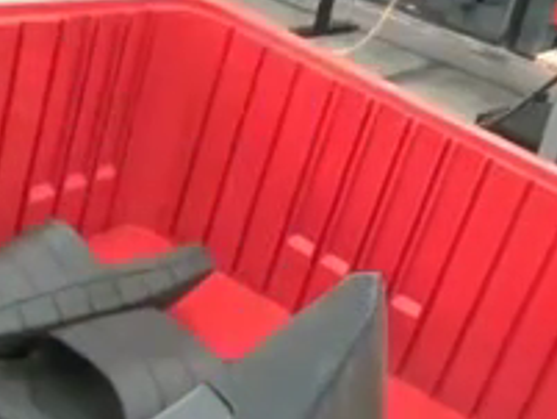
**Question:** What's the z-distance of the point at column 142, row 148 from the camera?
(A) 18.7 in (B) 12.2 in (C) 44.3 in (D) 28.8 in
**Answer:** D

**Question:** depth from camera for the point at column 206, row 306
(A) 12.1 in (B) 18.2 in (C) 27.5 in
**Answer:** C

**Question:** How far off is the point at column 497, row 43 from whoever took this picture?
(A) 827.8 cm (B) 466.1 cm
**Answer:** B

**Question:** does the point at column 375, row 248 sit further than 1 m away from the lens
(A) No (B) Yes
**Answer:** A

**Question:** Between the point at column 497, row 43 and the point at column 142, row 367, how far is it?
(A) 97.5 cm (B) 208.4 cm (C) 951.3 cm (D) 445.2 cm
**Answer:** D

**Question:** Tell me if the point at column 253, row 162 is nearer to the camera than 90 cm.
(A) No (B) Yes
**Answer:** B

